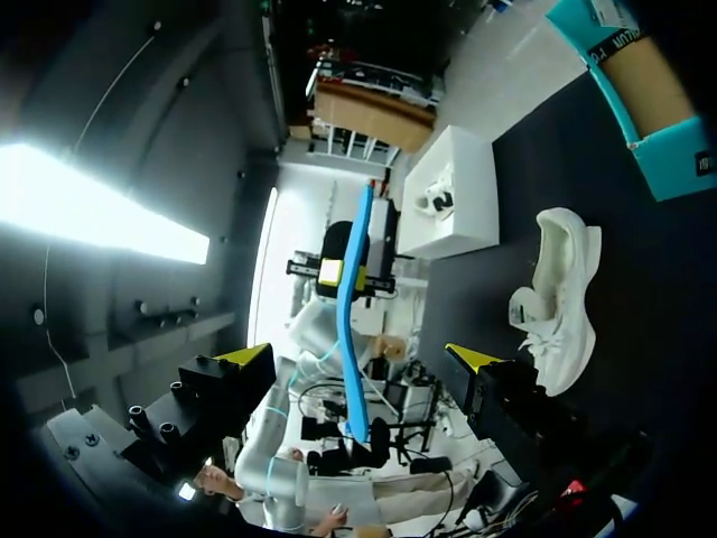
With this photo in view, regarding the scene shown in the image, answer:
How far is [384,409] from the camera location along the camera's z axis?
209.9 centimetres

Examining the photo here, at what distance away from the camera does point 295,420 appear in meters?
4.265

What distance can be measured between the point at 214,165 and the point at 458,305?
4246 mm

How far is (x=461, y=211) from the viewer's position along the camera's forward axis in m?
0.481

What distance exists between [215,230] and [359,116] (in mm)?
3241

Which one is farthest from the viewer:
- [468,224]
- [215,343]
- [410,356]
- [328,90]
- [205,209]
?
[215,343]

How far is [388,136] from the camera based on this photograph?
3.294m

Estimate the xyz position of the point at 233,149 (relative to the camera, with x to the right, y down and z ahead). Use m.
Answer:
(-2.419, -2.196, 3.738)

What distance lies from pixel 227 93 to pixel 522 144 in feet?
14.112

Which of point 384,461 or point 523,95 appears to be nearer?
point 523,95

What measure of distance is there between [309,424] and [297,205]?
15.621ft

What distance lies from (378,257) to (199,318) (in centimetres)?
321.2

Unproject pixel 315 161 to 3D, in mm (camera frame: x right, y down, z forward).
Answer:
(-953, -2219, 4797)

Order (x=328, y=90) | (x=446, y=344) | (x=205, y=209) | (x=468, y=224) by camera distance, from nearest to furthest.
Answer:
(x=468, y=224), (x=446, y=344), (x=328, y=90), (x=205, y=209)

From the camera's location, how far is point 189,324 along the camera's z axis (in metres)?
2.730

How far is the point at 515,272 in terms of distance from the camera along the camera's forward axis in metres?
0.431

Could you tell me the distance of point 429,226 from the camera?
85.2 centimetres

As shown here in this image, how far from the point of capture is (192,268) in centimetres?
322.6

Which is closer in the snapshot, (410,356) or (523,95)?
(523,95)

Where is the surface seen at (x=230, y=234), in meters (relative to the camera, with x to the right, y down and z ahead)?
(-2.755, -0.615, 4.528)

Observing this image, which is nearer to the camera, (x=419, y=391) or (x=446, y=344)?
(x=446, y=344)

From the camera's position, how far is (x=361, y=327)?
3.889 metres

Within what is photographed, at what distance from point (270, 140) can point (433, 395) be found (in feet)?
17.135
